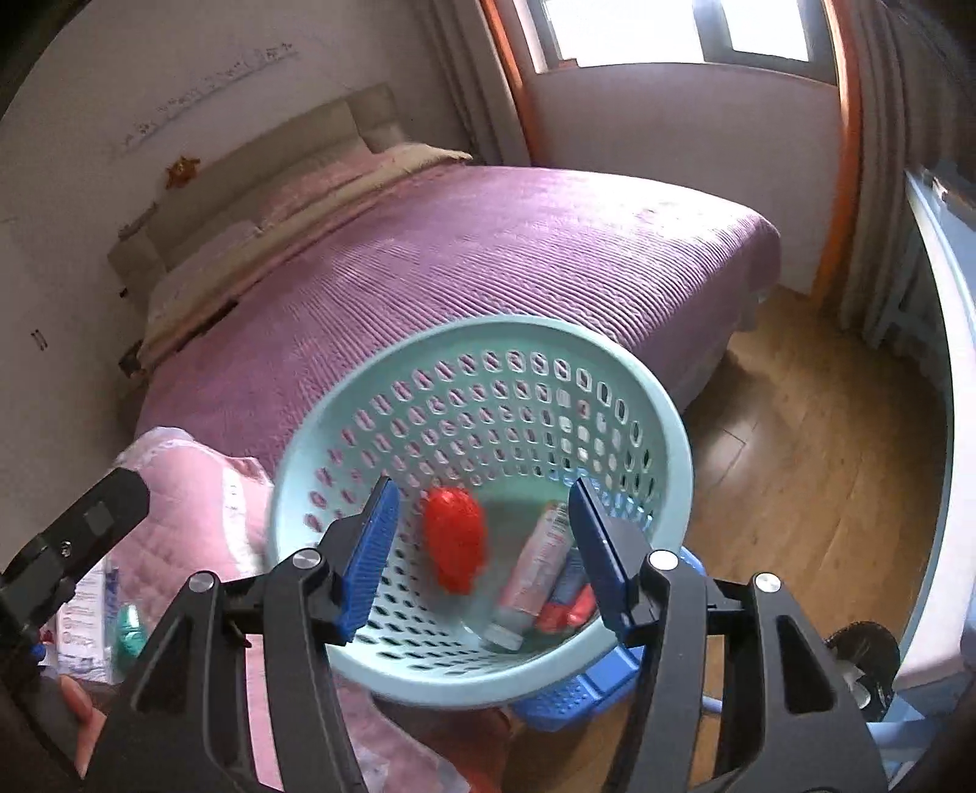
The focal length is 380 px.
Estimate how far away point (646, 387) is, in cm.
20.8
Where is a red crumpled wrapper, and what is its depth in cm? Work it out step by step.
Position in the image: (455, 541)
Edge pixels: (423, 543), (486, 536)
Span in pixels = sqrt((486 - 423)**2 + (543 - 536)**2) = 63 px
Actual span ~ 6.0 cm
Distance from the camera = focal length * actual span / span in pixels = 380 * 6.0 / 63 = 36.2 cm
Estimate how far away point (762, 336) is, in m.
1.049
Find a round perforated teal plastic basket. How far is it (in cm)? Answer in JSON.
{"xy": [482, 488], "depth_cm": 40.3}
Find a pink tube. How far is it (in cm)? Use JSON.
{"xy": [535, 568], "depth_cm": 34.6}
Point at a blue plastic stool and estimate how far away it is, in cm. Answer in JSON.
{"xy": [574, 695], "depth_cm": 28.6}
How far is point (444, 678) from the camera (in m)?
0.134
